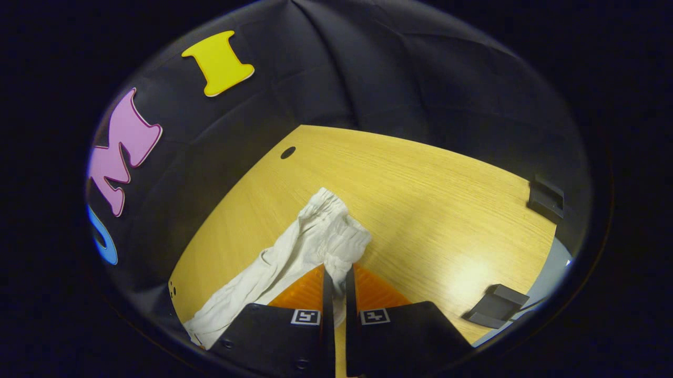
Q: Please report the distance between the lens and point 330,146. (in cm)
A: 41
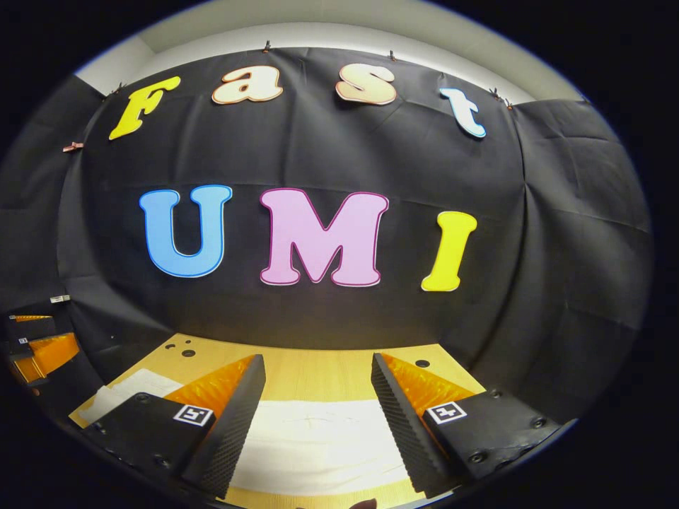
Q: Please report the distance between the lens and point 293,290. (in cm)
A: 64
